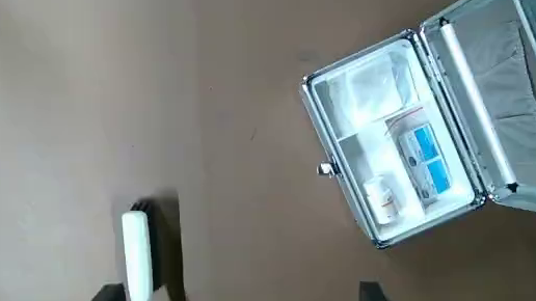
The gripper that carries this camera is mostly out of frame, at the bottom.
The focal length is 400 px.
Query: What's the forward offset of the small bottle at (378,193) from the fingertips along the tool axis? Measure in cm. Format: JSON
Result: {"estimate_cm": 37.5}
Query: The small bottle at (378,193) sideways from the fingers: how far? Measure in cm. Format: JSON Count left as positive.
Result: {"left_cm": -15.4}
